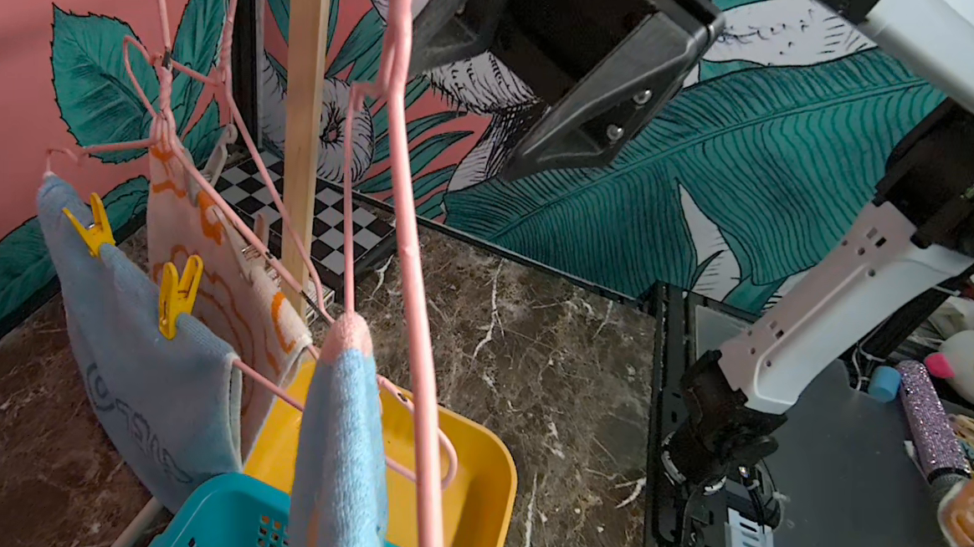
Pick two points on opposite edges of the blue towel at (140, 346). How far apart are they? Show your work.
Real span ≈ 24.2 cm
Edges: (40, 187), (221, 473)
Span in pixels = √((221 − 40)² + (473 − 187)²) = 338 px
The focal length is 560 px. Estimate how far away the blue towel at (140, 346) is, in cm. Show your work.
Distance = focal length × real span ÷ span in pixels = 560 × 24.2 ÷ 338 = 40.1 cm
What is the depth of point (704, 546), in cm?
58.4
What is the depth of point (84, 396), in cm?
58.1
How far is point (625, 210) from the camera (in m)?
0.843
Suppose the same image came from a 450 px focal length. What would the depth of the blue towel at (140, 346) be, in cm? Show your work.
Distance = focal length × real span ÷ span in pixels = 450 × 24.2 ÷ 338 = 32.2 cm
